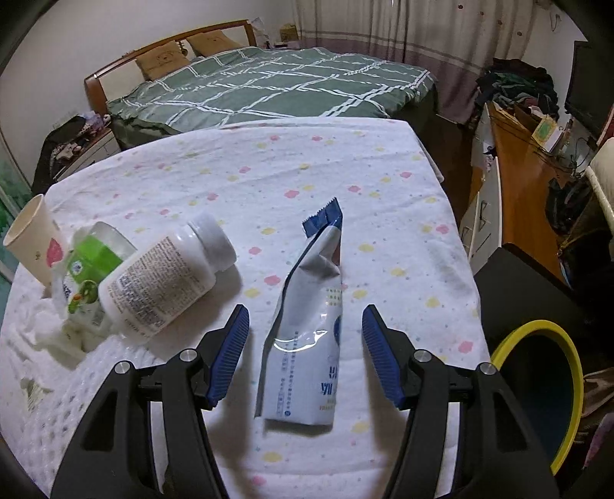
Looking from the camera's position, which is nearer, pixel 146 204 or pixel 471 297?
pixel 471 297

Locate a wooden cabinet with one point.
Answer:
(517, 180)

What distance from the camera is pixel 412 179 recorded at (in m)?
0.18

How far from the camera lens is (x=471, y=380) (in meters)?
0.06

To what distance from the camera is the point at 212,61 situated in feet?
4.78

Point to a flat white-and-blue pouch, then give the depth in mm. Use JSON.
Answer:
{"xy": [309, 326], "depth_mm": 115}

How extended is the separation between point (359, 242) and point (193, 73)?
2.08m

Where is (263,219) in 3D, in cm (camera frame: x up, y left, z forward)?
(2.4, 3.1, 17.7)

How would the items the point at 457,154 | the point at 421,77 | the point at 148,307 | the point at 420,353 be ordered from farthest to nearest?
the point at 457,154
the point at 421,77
the point at 148,307
the point at 420,353

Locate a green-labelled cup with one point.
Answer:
[90, 264]

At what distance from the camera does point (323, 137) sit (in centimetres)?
21.4

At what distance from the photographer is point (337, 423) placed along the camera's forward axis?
0.10m

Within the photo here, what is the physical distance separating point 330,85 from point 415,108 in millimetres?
489

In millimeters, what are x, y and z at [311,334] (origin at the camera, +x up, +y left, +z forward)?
(-42, -3, 113)

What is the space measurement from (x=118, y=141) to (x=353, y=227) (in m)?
2.04

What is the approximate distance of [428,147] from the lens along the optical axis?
1.70 m

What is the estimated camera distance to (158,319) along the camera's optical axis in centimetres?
11.0

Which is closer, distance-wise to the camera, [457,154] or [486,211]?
[486,211]

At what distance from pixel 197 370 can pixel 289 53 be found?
2.26 metres

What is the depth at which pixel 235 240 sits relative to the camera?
0.17 meters

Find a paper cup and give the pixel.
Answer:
(33,237)

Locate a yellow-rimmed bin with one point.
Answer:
[560, 388]

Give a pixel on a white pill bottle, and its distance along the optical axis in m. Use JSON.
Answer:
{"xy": [161, 283], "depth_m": 0.108}
